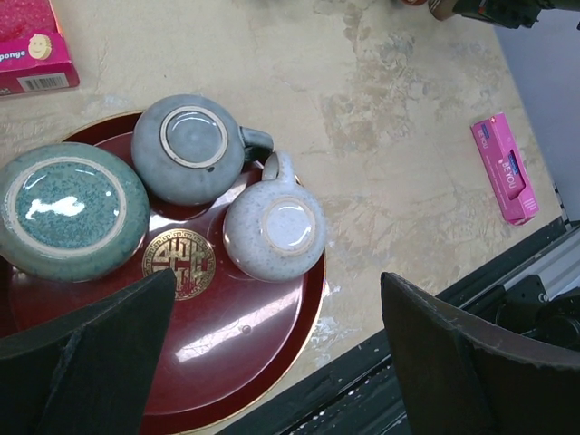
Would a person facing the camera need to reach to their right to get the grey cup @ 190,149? yes
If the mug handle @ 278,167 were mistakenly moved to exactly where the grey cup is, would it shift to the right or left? left
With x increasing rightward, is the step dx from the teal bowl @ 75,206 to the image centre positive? yes
